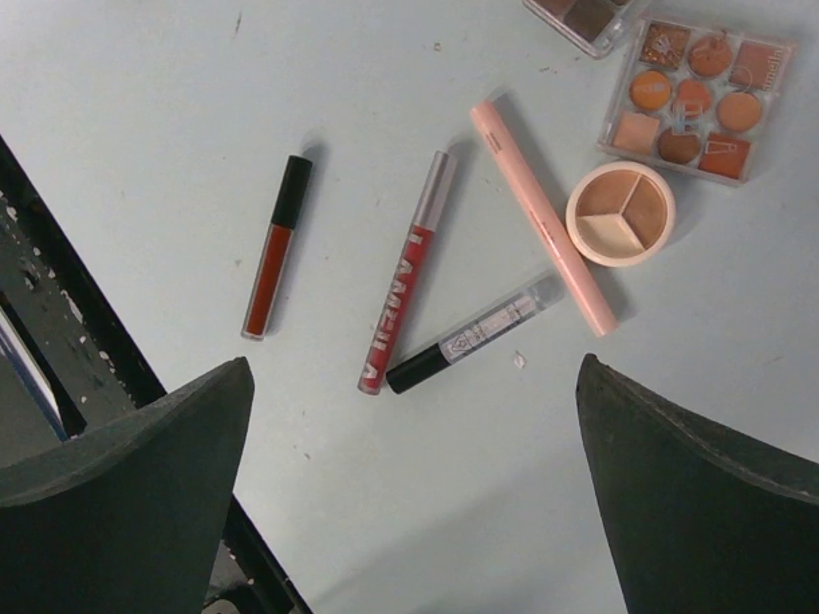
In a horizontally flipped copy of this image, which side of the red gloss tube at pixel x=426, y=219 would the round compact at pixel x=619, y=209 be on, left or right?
left
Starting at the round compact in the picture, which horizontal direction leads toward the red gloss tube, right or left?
left
